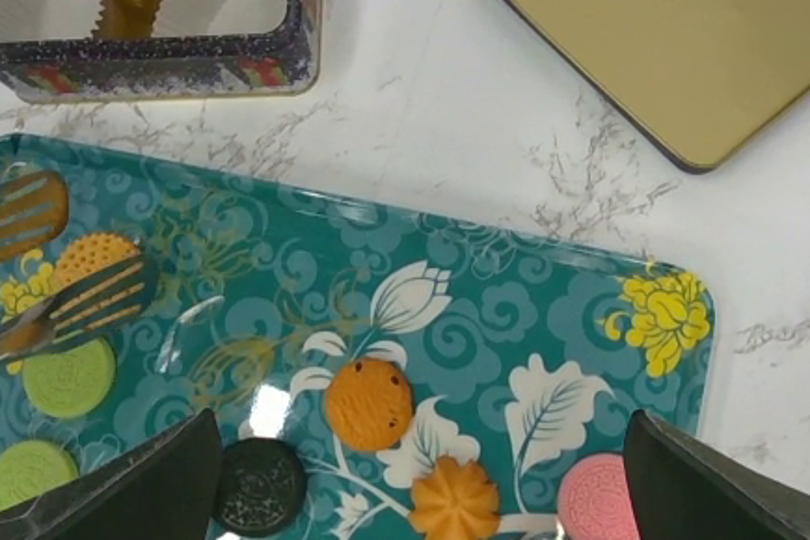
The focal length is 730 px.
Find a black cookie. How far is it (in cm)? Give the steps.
Location: (263, 479)
Opposite edges: (253, 536), (271, 439)
Apparent size = sqrt((271 - 253)^2 + (536 - 439)^2) = 99 px
Actual size ≈ 4.4 cm
Distance = focal length * actual size / apparent size = 730 * 4.4 / 99 = 32.4 cm
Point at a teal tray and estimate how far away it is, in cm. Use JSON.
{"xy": [531, 341], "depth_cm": 34.4}
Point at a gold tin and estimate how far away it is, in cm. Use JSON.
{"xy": [704, 4], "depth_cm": 36.7}
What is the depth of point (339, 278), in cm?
35.7
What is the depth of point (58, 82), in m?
0.368
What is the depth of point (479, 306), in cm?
34.9
